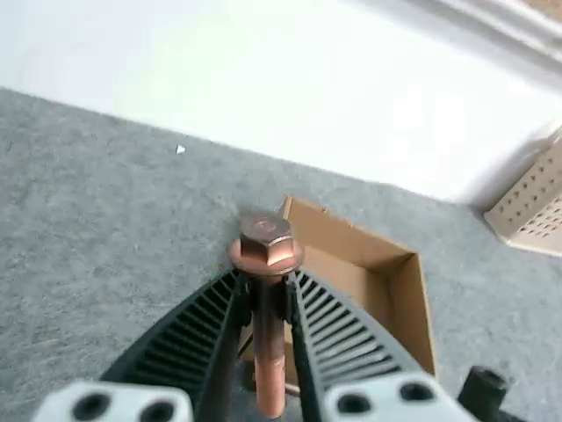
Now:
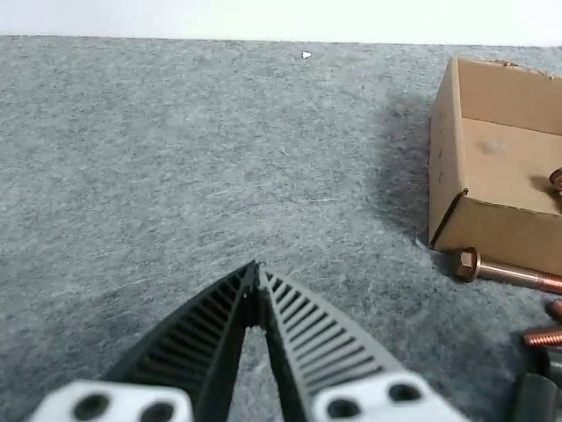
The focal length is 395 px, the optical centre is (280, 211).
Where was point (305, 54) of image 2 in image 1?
[179, 149]
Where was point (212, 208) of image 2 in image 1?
[53, 303]
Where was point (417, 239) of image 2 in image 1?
hidden
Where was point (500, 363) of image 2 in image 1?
out of view
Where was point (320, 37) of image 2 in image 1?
[196, 133]
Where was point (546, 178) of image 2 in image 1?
hidden
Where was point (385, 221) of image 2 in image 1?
hidden
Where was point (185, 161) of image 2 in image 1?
[37, 247]
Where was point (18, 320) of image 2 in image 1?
out of view
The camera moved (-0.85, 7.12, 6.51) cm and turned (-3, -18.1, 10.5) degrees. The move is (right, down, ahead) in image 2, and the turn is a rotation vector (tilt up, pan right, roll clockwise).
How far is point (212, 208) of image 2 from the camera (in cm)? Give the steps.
Same point in image 1: (53, 303)
Lens distortion: small
Without the rotation = (53, 303) rotated by (3, 18.1, -10.5) degrees = (214, 297)
Parallax in y = 297 - 208 = 89 px
Pixels from centre = 297 - 211 = 86 px
Depth = (focal length * move down - pixels from centre * move ahead) / parallax = (395 * 7.12 - 86 * 6.51) / 89 = (2812.4 - 559.86) / 89 = 2252.54 / 89 = 25.3 cm
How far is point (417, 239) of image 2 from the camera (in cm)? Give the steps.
Same point in image 1: hidden, so can't triangulate
Depth ~ 24.8 cm
